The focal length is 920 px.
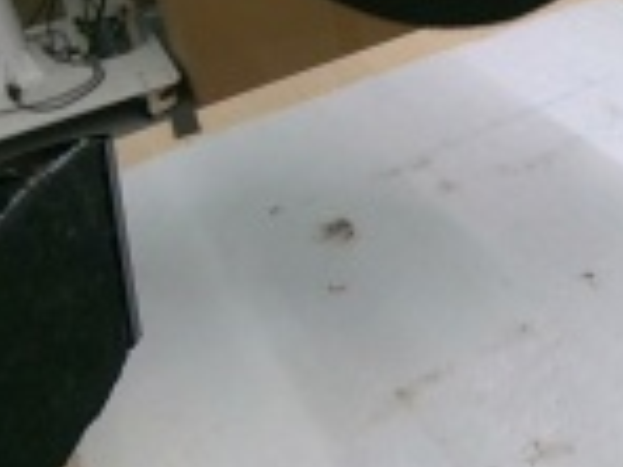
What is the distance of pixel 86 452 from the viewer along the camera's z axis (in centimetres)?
45.8

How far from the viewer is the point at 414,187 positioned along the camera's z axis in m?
0.576

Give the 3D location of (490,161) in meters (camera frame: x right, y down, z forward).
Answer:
(0.116, -0.046, 0.580)

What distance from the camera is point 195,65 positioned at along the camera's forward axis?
2.270m

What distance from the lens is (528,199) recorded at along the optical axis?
1.760 ft

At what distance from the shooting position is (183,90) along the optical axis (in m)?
2.382

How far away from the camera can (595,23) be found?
71.6 centimetres

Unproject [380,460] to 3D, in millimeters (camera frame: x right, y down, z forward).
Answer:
(32, 98, 409)

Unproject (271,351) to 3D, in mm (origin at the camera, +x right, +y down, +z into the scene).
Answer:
(-18, 59, 484)

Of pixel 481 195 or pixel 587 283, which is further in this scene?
pixel 481 195

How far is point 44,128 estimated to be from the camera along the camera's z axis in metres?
2.360

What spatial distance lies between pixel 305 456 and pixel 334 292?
11.2cm

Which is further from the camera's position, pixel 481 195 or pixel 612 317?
pixel 481 195

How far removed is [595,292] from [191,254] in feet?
0.798

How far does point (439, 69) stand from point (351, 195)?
0.565 feet

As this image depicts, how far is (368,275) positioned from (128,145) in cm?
26.9

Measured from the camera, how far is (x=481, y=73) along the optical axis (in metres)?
0.683

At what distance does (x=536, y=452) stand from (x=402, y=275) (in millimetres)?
146

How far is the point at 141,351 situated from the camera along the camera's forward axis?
0.510m

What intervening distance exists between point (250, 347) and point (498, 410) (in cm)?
13.9
